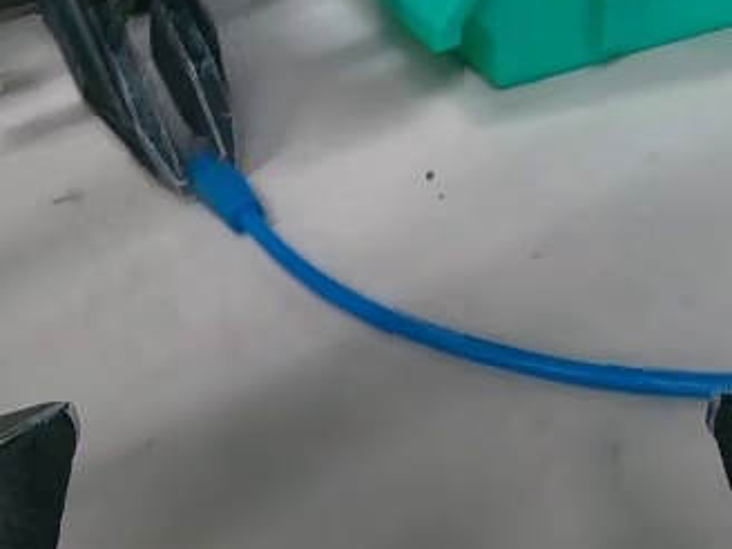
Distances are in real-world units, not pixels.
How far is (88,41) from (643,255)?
0.485 feet

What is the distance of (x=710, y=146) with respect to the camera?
218mm

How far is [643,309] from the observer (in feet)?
0.57

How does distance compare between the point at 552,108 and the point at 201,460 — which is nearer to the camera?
the point at 201,460

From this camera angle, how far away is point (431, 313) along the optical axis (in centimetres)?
18.1

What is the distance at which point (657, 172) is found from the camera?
21.2cm

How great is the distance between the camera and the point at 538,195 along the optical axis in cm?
21.0

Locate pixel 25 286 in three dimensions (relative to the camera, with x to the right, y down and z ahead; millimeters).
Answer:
(-79, 3, 200)

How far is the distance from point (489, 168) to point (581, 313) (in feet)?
0.18

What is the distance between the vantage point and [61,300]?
0.639 feet

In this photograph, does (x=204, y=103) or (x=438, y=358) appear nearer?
(x=438, y=358)

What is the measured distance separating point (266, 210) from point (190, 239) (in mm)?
20

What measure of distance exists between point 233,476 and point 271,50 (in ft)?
0.56

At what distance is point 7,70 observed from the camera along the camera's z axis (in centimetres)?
29.6

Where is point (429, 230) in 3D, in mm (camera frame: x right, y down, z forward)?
(14, -10, 202)

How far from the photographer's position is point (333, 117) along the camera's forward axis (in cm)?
24.6

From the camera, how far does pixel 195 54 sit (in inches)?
9.65

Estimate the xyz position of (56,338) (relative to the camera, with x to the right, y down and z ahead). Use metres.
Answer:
(-0.066, 0.014, 0.184)

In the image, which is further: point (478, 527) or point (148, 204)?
point (148, 204)

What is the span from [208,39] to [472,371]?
5.25 inches
